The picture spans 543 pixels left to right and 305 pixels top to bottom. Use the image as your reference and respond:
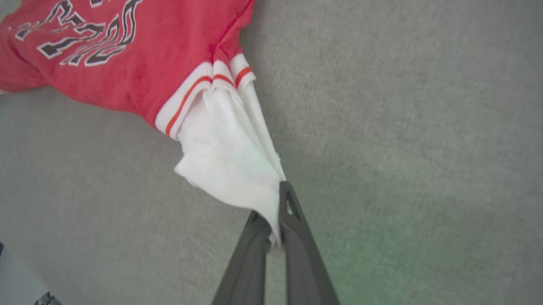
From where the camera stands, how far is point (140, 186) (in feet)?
0.562

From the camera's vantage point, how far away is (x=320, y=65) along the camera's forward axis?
148 mm

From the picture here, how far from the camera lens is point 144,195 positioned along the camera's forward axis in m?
0.169

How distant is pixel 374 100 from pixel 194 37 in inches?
4.88

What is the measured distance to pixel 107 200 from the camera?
0.593 feet

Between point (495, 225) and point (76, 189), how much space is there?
323 mm

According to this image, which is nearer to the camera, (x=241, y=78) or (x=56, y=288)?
(x=241, y=78)

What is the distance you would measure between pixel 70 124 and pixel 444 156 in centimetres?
32.2

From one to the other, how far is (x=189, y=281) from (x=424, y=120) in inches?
7.59

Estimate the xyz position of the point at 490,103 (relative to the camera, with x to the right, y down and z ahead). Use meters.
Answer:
(0.131, -0.040, 0.120)

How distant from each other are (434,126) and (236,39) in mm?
140

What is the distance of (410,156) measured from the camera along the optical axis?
12.5 centimetres

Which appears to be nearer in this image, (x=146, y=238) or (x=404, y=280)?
(x=404, y=280)

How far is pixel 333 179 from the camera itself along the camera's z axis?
13.4 cm

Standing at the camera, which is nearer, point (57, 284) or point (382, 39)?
point (382, 39)

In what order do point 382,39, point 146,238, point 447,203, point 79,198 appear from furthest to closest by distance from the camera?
point 79,198 → point 146,238 → point 382,39 → point 447,203

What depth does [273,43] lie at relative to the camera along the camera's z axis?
0.526ft

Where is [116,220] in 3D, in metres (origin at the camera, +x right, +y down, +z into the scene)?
(-0.135, 0.044, 0.177)

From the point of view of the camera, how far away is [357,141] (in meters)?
0.134

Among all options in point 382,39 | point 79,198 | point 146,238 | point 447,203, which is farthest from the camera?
point 79,198

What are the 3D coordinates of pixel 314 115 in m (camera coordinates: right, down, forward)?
(0.029, -0.037, 0.143)

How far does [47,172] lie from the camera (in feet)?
0.692
